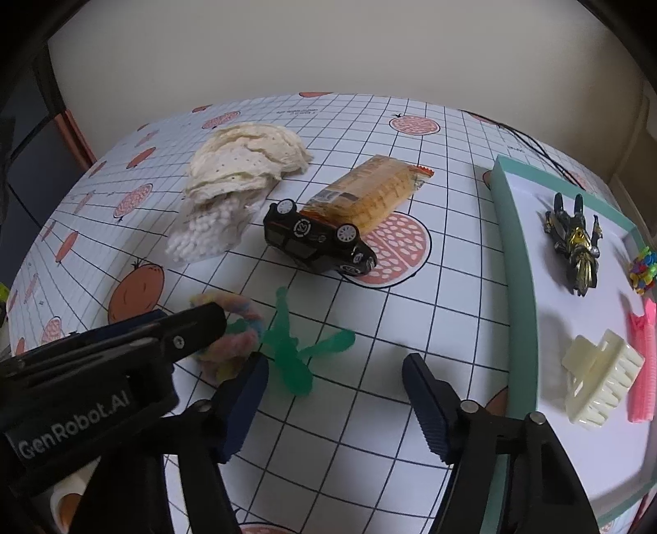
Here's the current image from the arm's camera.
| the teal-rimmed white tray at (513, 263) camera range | 13.2 cm. |
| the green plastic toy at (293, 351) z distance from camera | 12.9 cm. |
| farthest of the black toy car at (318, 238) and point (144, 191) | Point (144, 191). |
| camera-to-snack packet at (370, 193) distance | 14.8 cm. |
